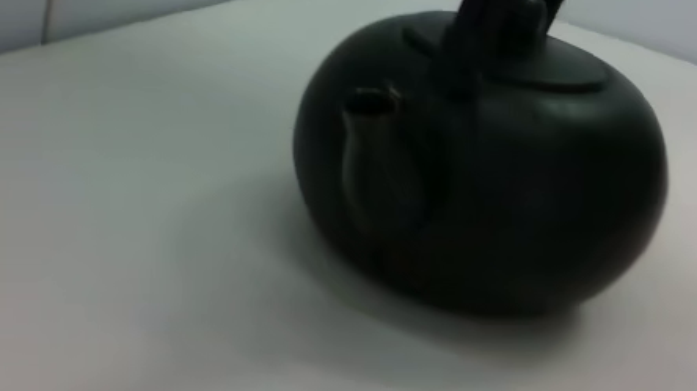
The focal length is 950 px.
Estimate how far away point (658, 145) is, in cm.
32.5
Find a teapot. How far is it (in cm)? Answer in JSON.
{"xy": [481, 164], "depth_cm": 29.5}
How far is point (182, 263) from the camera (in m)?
0.33
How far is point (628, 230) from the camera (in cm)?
31.0
